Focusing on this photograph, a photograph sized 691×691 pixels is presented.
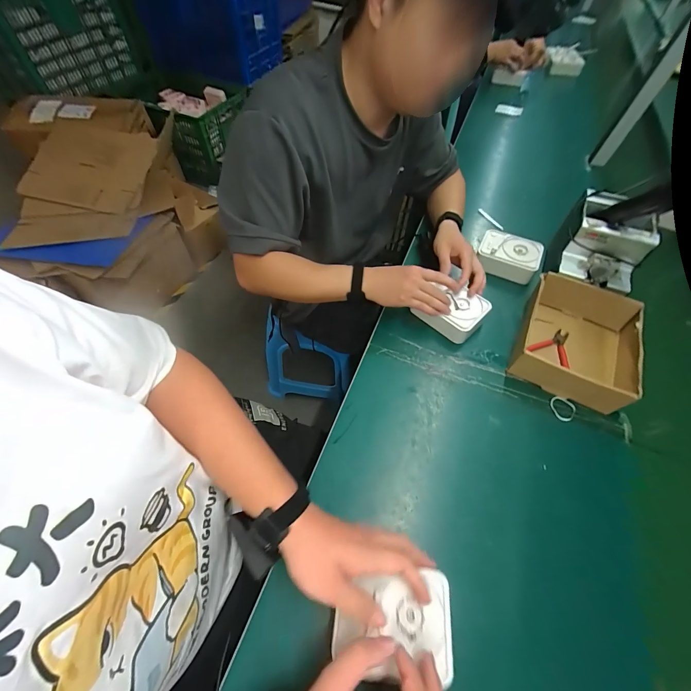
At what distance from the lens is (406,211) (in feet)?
3.07

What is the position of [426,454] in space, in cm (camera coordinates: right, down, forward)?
(12.5, 16.9, 48.8)

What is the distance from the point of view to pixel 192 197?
144.5 centimetres

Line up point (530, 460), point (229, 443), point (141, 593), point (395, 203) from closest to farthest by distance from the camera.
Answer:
1. point (141, 593)
2. point (229, 443)
3. point (530, 460)
4. point (395, 203)

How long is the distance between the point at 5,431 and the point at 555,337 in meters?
0.73

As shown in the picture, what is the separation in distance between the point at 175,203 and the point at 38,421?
1482 millimetres

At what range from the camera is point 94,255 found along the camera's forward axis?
1.24m

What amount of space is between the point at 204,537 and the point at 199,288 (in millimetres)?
1402

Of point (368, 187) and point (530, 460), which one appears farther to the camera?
point (368, 187)

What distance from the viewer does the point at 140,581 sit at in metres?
0.27

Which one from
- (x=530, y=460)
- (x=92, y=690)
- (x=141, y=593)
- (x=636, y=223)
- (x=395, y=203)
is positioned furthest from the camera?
(x=395, y=203)

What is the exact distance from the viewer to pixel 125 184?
1.33m

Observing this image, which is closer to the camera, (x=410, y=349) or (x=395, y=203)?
(x=410, y=349)

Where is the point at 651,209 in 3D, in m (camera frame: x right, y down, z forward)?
(0.475, -0.210, 0.489)

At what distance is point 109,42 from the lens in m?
1.80

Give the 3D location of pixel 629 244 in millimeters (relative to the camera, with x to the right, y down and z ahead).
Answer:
(504, -179, 559)

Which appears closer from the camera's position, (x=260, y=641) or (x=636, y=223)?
(x=260, y=641)

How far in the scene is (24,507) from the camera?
180mm

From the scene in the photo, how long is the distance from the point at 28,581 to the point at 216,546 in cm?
23.0

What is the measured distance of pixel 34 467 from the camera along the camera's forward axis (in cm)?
18.9

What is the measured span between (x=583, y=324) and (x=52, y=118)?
222.1cm

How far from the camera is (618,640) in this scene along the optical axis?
1.261 feet

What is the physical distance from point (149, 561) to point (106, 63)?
8.373 ft
